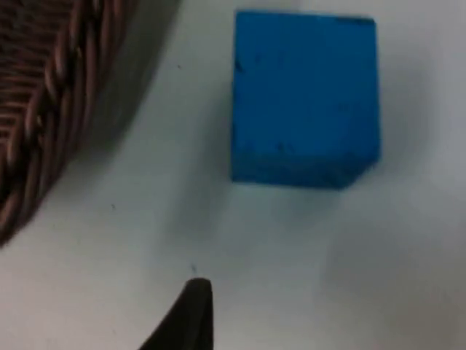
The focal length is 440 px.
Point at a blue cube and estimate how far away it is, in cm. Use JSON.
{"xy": [306, 123], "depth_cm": 14.2}
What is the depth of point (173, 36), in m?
0.20
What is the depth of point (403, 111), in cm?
19.7
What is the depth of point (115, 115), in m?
0.20
